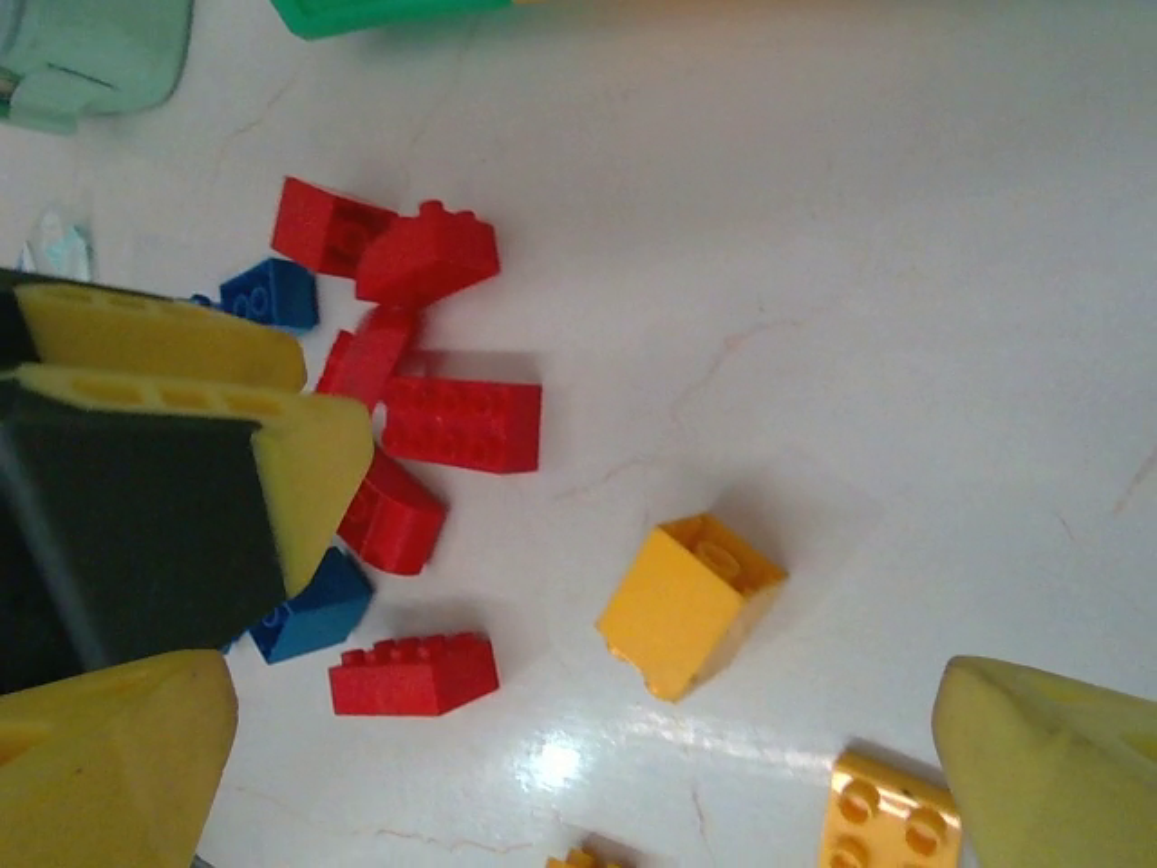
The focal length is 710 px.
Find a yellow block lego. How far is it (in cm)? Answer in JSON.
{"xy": [696, 588], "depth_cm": 18.5}
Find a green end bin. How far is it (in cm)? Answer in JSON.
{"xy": [78, 58], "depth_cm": 37.9}
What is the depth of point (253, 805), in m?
0.38
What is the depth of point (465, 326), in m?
0.28
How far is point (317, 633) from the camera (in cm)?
29.8
